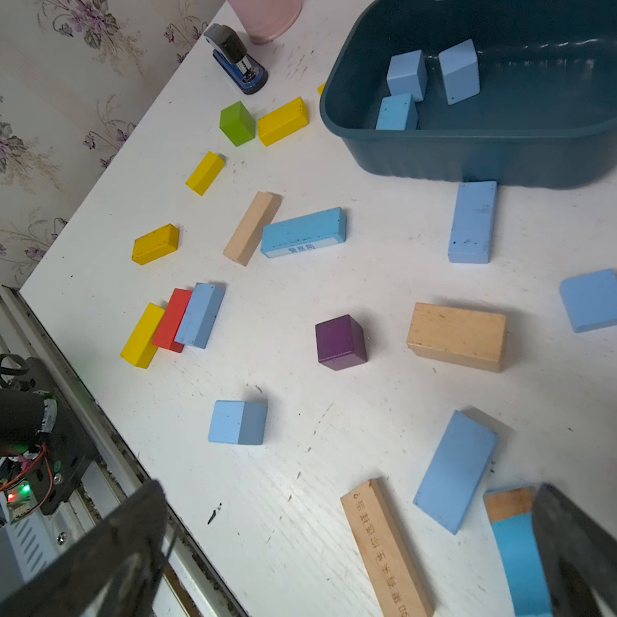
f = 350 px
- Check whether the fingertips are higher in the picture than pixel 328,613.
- Yes.
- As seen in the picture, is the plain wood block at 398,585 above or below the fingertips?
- Below.
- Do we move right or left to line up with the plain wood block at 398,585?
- Right.
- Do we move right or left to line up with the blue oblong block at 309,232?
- Left.
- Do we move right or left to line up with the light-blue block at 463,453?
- Right.
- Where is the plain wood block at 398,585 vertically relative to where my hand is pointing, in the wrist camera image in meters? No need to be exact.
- 0.14 m down.
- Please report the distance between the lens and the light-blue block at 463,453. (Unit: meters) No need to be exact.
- 0.21 m.
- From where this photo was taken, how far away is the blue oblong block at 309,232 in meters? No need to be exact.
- 0.33 m.
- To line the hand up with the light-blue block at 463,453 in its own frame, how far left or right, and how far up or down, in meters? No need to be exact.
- 0.07 m right, 0.08 m down.
